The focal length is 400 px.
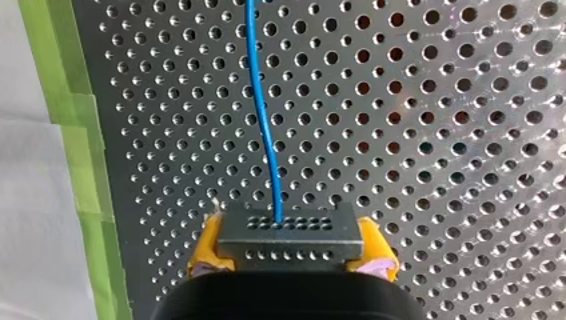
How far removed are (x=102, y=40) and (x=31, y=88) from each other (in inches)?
3.52

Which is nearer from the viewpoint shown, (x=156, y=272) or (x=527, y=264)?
(x=527, y=264)

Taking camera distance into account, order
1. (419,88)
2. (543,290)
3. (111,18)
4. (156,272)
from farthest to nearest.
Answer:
1. (156,272)
2. (111,18)
3. (543,290)
4. (419,88)

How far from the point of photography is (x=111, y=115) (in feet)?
1.071

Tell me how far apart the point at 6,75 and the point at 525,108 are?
40.1cm

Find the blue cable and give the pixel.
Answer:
[262, 100]

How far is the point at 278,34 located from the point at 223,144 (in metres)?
0.092

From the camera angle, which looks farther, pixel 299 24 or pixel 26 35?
pixel 26 35

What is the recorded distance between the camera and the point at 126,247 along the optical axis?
1.222ft

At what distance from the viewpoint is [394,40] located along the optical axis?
9.78 inches

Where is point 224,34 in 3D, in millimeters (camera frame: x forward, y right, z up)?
(277, -41, 94)

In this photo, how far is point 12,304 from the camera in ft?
1.579

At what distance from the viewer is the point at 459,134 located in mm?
256

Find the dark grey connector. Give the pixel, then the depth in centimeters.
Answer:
(290, 231), 10.9 centimeters

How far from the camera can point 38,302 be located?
45.5 centimetres

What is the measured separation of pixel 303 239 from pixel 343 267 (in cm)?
1.3

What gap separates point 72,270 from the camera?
1.343ft

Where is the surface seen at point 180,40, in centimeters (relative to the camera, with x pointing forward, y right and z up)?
(28.8, -7.4, 9.3)

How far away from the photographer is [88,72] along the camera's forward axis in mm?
319
